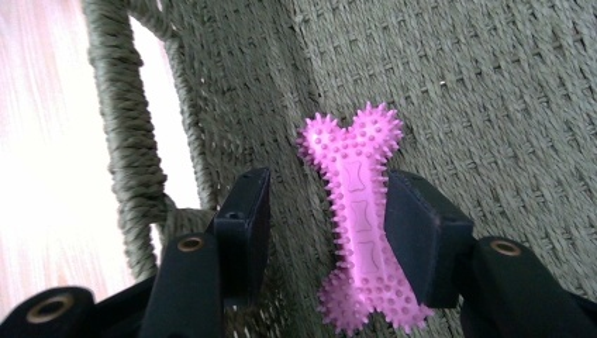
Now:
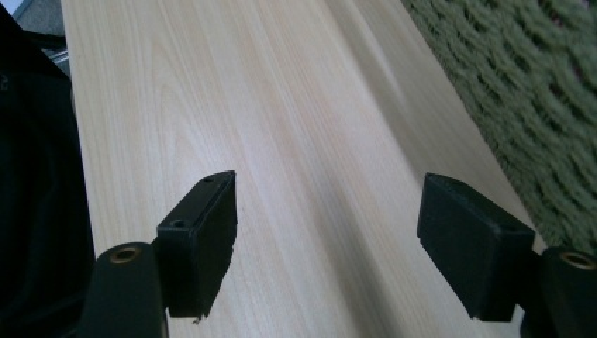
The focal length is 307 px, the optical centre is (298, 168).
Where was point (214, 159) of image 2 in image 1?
hidden
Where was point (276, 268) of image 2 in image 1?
out of view
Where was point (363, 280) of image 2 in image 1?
out of view
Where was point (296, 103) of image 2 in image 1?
hidden
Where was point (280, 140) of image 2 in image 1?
hidden
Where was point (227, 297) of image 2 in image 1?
out of view
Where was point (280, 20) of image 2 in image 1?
hidden
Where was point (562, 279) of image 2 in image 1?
on the gripper
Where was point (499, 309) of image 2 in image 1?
on the gripper
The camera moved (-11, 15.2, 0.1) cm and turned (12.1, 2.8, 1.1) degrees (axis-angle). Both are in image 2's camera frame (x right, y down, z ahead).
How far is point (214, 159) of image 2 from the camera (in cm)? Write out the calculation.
Match in image 1: hidden, so can't triangulate
Estimated depth ~ 18.8 cm
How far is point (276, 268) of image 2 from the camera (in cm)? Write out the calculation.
Match in image 1: out of view, so can't triangulate
Estimated depth ~ 16.3 cm
